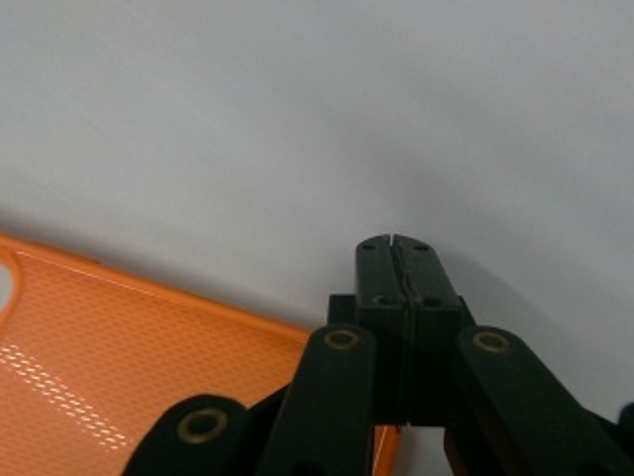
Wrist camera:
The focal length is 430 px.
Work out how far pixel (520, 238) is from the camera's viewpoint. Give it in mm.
119mm.

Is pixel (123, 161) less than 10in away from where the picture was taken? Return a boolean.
true

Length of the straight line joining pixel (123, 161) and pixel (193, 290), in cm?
roughly 4.6cm

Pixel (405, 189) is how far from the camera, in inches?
Roughly 4.9in.

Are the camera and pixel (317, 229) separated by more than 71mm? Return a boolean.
true

